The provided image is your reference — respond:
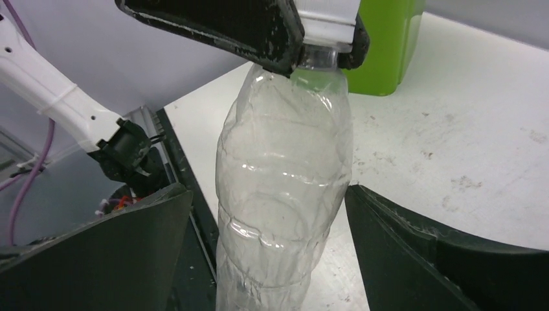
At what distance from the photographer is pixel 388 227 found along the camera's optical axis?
0.315 feet

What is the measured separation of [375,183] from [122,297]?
1.372ft

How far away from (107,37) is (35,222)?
0.42 meters

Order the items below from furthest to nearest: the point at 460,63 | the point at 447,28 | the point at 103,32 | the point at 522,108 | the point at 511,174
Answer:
the point at 447,28, the point at 103,32, the point at 460,63, the point at 522,108, the point at 511,174

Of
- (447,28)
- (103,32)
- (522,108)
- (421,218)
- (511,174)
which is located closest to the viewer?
(421,218)

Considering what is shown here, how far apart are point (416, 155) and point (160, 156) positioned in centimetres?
49.9

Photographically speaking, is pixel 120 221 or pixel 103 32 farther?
pixel 103 32

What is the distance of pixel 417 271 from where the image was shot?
78 millimetres

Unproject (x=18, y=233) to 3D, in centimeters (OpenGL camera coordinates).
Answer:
(-52.2, -16.1, -57.0)

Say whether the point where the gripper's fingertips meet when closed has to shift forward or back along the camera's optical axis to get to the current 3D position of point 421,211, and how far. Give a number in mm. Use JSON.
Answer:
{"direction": "forward", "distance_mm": 251}

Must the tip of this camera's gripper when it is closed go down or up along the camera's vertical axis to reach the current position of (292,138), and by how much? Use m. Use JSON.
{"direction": "up", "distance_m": 0.025}

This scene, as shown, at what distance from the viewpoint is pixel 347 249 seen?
0.39 meters

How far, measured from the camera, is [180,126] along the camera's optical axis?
668 mm

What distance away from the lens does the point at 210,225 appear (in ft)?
1.55

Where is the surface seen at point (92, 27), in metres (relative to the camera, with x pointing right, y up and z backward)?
(-0.385, 0.273, -0.593)

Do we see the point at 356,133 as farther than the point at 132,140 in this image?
Yes

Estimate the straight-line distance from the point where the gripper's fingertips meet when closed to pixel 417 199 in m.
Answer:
0.34

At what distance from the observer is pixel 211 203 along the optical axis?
501mm

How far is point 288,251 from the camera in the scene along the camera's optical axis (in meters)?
0.12

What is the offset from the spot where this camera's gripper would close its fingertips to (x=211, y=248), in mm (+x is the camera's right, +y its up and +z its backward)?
(-94, -129, -295)

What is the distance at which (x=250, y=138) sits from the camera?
0.371ft

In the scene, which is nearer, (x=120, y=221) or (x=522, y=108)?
(x=120, y=221)

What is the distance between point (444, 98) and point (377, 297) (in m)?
0.53

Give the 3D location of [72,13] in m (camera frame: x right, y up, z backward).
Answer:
(-0.407, 0.288, -0.563)

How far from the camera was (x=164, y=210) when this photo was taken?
4.51 inches

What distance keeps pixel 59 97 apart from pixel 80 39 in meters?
0.28

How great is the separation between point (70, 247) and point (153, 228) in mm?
39
